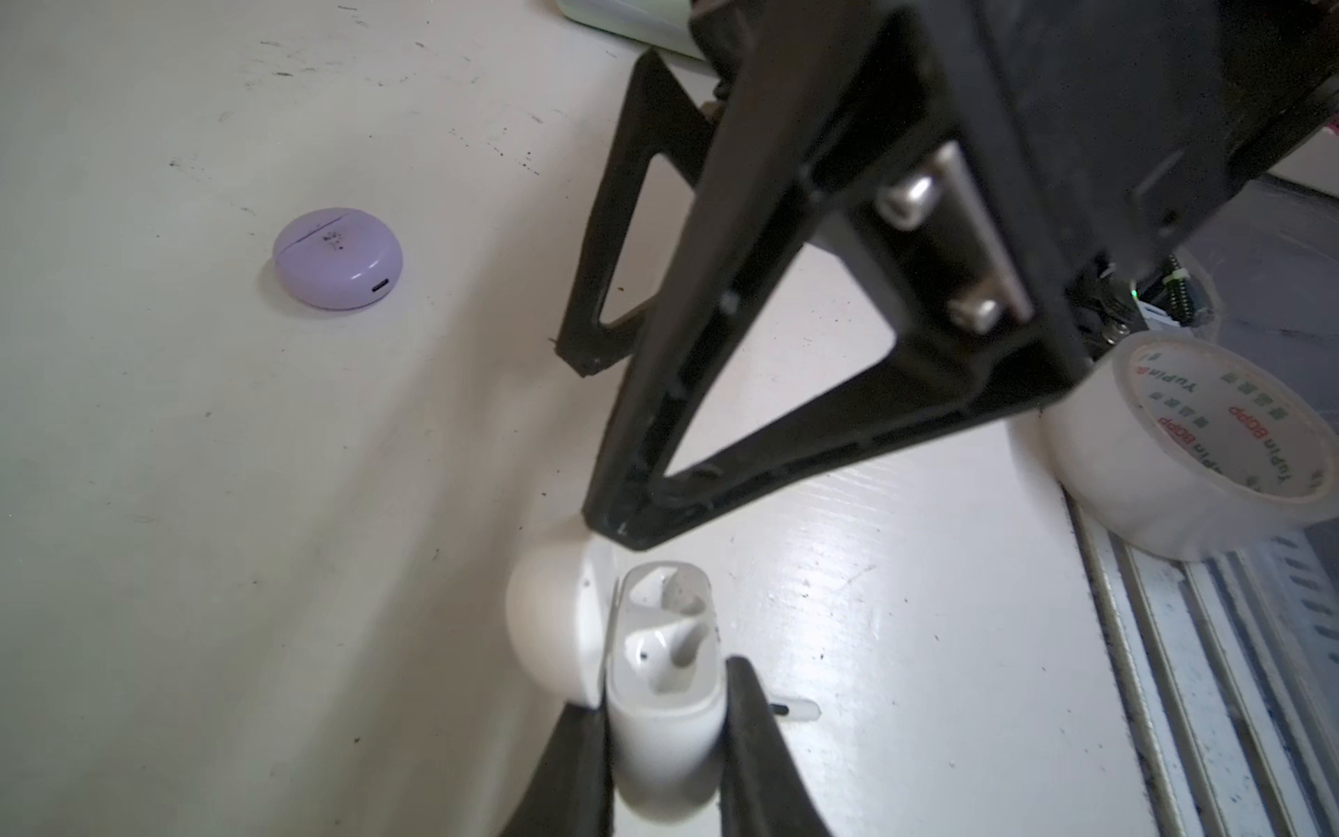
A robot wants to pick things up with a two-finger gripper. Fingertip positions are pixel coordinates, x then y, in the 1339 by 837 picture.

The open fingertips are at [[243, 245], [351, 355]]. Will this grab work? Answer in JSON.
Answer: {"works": false, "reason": "slips"}

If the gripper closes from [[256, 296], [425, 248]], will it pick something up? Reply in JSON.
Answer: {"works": true}

